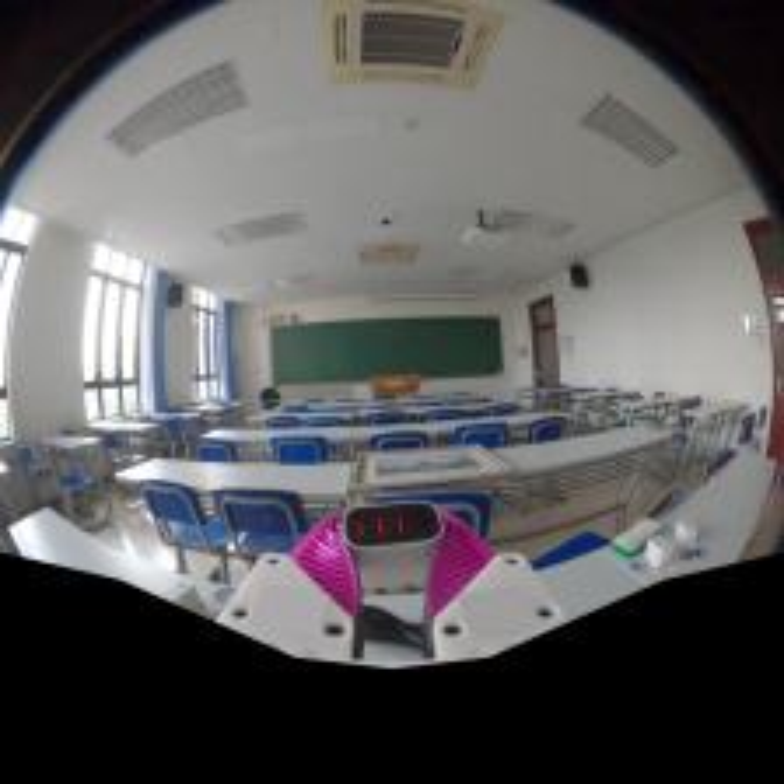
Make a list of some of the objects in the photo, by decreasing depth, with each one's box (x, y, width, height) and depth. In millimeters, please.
- green chalkboard: [273, 318, 231, 67]; 7203 mm
- brown door: [528, 298, 32, 87]; 6161 mm
- blue curtain: [217, 301, 21, 101]; 6159 mm
- black wall speaker: [570, 266, 18, 21]; 4481 mm
- blue curtain: [144, 270, 24, 143]; 3633 mm
- blue chair: [528, 416, 39, 28]; 1976 mm
- blue chair: [270, 438, 59, 28]; 1953 mm
- blue chair: [455, 420, 53, 28]; 1918 mm
- blue chair: [368, 430, 59, 22]; 1880 mm
- blue chair: [196, 438, 42, 24]; 1735 mm
- blue chair: [210, 490, 98, 70]; 1014 mm
- blue chair: [532, 532, 77, 38]; 1008 mm
- blue chair: [140, 480, 91, 104]; 973 mm
- blue chair: [378, 494, 116, 45]; 897 mm

